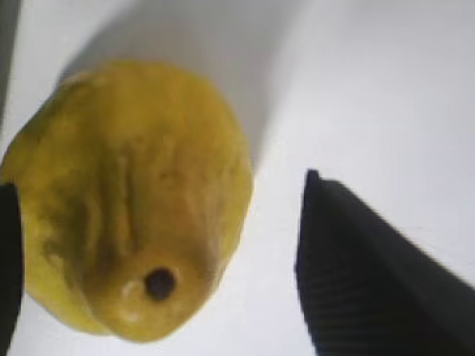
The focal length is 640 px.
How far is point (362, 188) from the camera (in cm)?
20.5
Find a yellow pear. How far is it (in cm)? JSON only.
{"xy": [129, 171], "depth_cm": 15.0}
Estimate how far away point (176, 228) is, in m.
0.140
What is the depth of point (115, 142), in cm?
15.7
